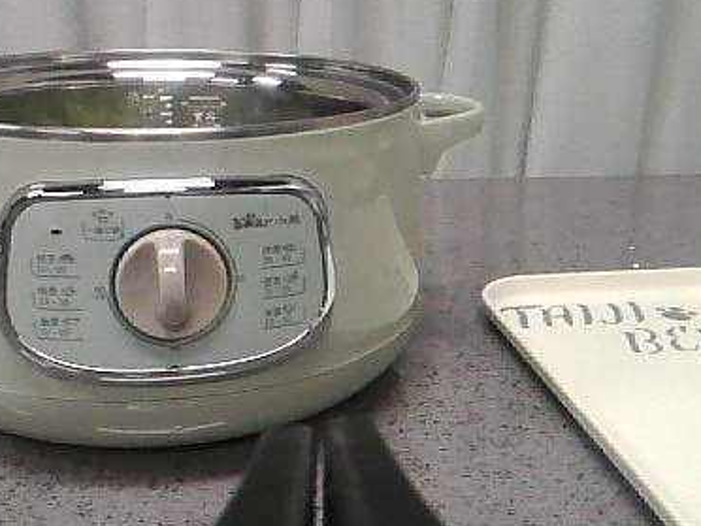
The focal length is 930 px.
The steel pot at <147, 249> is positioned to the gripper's left.
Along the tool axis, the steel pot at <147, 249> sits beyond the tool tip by 0.193 m.
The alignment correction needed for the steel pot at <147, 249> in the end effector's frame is 0.053 m to the left and 0.044 m down.
